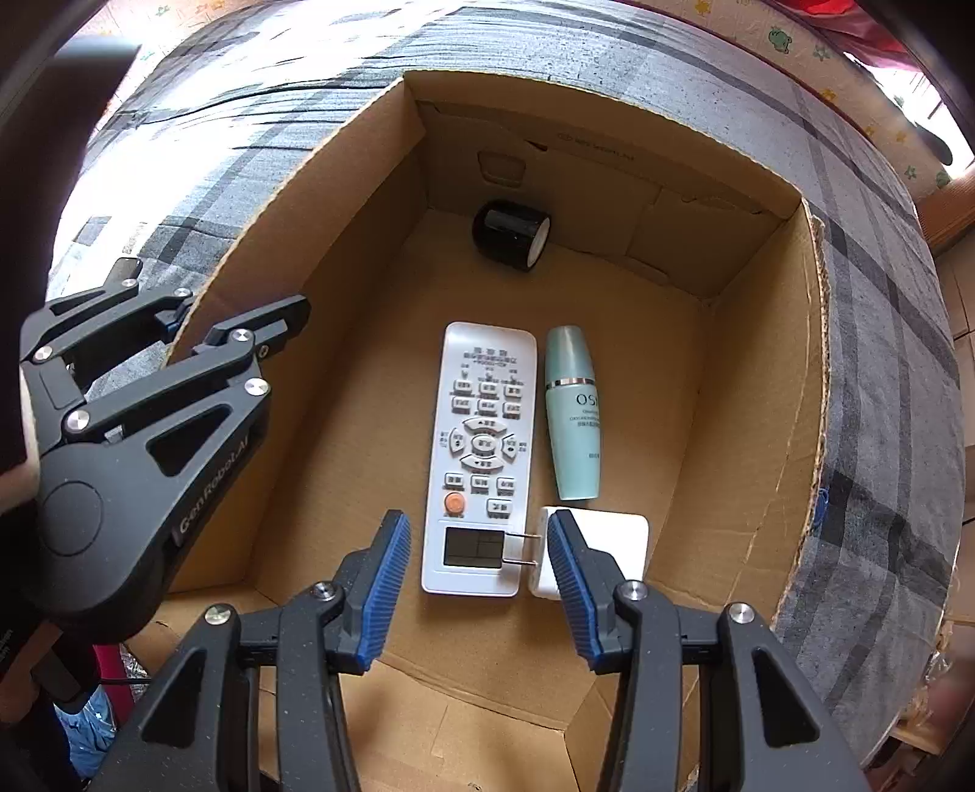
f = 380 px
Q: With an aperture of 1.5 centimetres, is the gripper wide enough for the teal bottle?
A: no
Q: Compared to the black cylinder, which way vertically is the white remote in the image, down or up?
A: down
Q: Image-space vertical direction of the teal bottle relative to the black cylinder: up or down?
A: down
